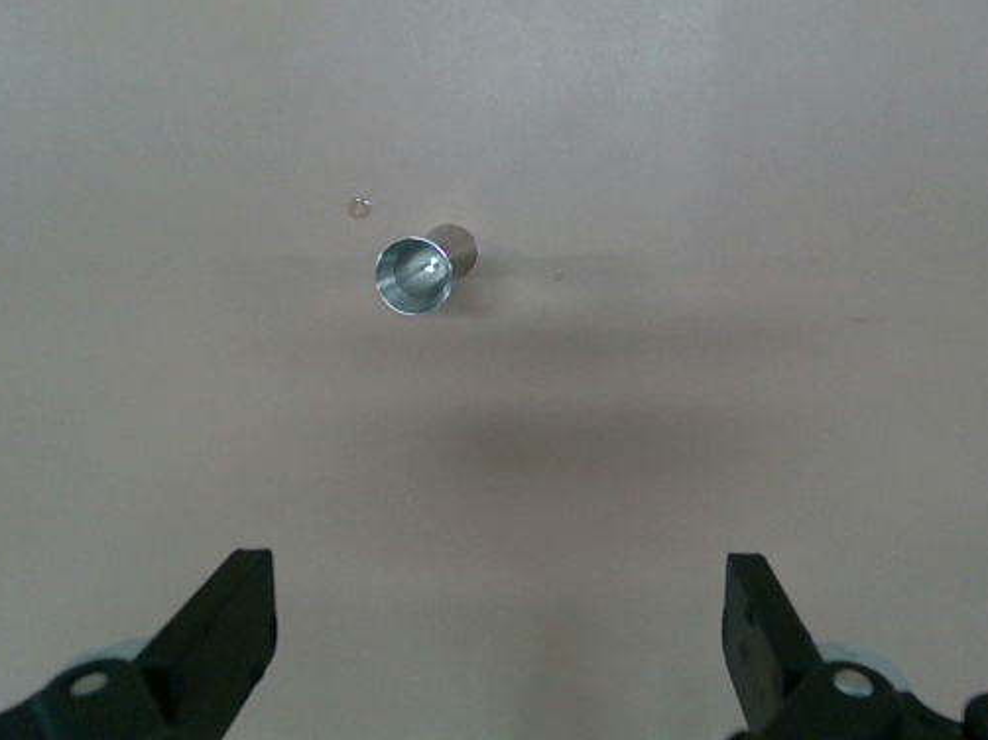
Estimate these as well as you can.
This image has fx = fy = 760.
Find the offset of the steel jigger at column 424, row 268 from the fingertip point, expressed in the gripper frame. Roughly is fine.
Looks like 7 cm left, 4 cm up and 31 cm forward.

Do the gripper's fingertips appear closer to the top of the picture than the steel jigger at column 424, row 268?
No.

